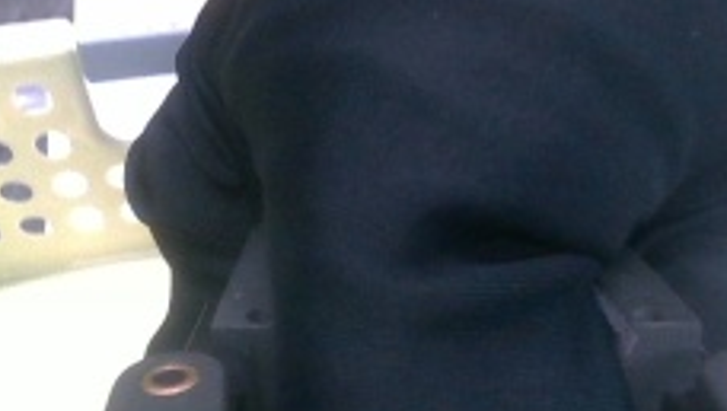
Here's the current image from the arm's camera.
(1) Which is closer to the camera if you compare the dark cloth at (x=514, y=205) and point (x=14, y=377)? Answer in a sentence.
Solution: The dark cloth at (x=514, y=205) is nearer the lens.
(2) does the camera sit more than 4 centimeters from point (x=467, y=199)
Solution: yes
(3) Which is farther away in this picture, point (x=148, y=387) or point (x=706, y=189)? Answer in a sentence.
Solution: It's point (x=706, y=189).
